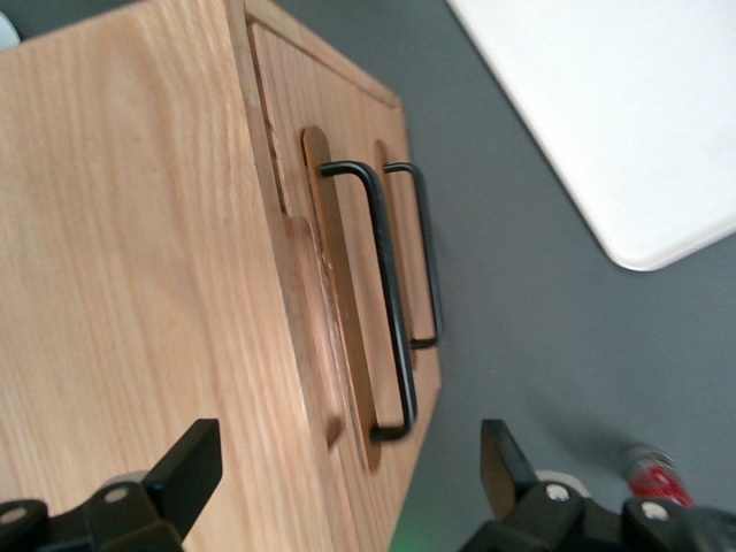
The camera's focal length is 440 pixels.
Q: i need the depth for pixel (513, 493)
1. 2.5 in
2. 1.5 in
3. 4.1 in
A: 3
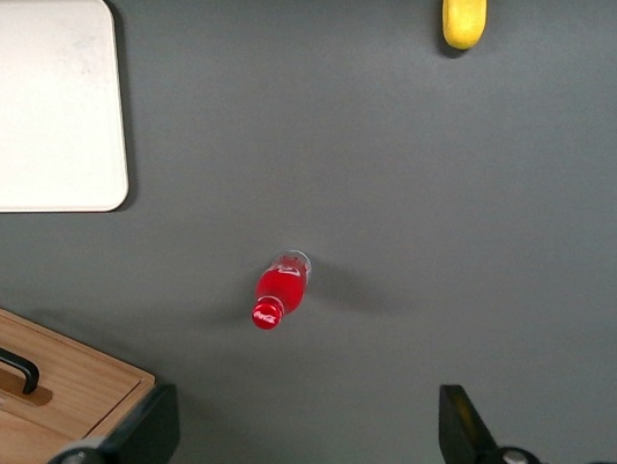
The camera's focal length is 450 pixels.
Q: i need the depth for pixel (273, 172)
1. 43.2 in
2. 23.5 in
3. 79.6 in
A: 2
